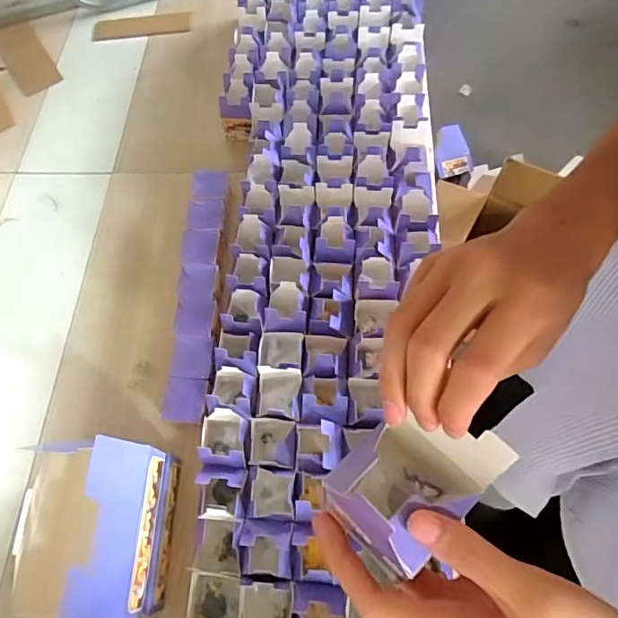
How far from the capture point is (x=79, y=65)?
105.3 cm

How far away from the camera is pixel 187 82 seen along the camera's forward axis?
3.379 feet

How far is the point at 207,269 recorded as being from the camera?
76.4 centimetres

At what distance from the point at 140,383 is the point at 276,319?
242 mm

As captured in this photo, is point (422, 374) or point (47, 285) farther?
point (47, 285)

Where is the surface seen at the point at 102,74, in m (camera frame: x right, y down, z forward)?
(-0.454, -0.516, 1.033)

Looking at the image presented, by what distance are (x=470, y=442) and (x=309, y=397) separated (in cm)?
41.2

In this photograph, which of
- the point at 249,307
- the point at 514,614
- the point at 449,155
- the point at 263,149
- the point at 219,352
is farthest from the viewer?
the point at 449,155

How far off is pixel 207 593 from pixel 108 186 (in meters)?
0.706

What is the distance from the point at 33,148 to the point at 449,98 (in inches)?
64.90

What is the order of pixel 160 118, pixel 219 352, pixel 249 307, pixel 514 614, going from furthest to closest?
1. pixel 160 118
2. pixel 249 307
3. pixel 219 352
4. pixel 514 614

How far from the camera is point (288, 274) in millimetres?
785

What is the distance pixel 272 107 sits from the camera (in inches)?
33.80

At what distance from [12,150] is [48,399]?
0.542m

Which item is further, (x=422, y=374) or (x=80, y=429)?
(x=80, y=429)

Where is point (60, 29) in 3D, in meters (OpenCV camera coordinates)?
(-0.593, -0.669, 1.105)

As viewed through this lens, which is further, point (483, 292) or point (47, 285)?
point (47, 285)

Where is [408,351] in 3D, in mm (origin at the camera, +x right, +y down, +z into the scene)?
(45, 19, 236)

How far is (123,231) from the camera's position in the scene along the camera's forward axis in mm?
878

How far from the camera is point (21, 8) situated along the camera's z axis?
112.1cm

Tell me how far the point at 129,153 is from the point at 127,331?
37.8 cm

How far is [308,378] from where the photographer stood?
2.246ft

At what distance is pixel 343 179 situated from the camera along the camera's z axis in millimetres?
787
